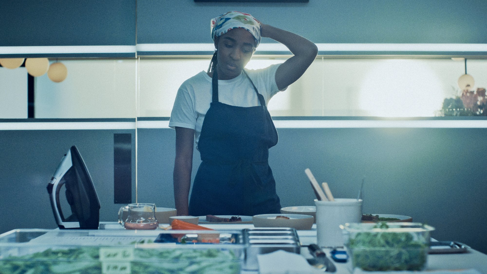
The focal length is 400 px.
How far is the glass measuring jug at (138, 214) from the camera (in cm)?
105.8
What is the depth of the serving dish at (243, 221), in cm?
125.1
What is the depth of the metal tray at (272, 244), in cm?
74.7
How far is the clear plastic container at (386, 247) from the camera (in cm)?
65.4
